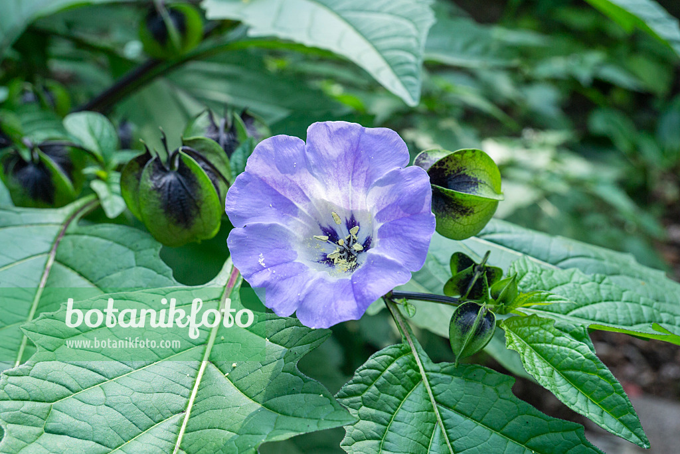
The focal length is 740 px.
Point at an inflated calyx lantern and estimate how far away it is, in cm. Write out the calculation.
Position in the image: (178, 190)
Edges: (133, 214), (228, 164)
Apparent size = √((228 − 133)² + (214 − 164)²) = 107 px
Physical size ≈ 2.8 cm
Distance = focal length × physical size / apparent size = 740 × 2.8 / 107 = 19.4 cm
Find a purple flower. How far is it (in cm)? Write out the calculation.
Position in the image: (331, 220)
Edges: (245, 277), (414, 166)
Apparent size = √((414 − 245)² + (277 − 166)²) = 202 px
Physical size ≈ 4.8 cm
Distance = focal length × physical size / apparent size = 740 × 4.8 / 202 = 17.6 cm
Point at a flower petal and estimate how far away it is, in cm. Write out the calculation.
Position in the image: (403, 216)
Edges: (399, 169), (407, 268)
Apparent size = √((407 − 399)² + (268 − 169)²) = 99 px
Physical size ≈ 2.3 cm
Distance = focal length × physical size / apparent size = 740 × 2.3 / 99 = 17.2 cm
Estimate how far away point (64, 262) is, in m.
0.209
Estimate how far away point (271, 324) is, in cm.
18.0
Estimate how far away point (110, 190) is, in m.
0.225
